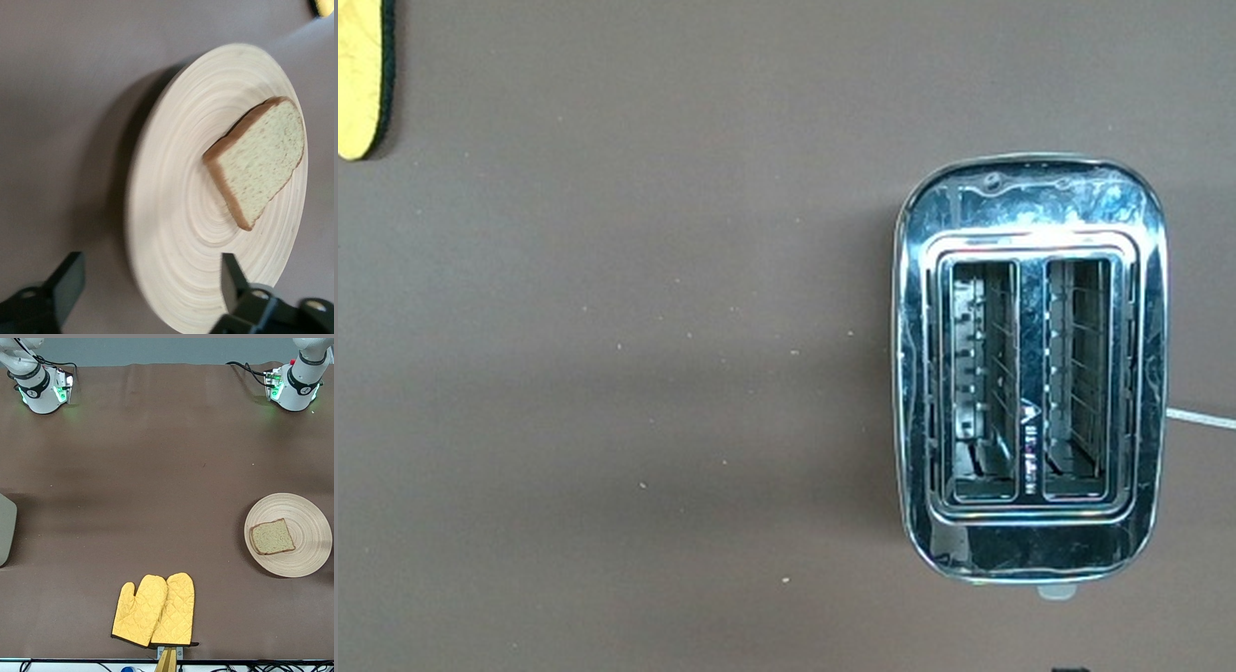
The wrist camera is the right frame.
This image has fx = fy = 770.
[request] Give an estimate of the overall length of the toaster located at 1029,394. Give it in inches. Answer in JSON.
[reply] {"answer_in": 9.7}
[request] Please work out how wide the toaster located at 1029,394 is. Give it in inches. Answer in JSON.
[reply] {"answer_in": 6.1}
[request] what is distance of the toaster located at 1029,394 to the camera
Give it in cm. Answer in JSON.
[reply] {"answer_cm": 44.5}
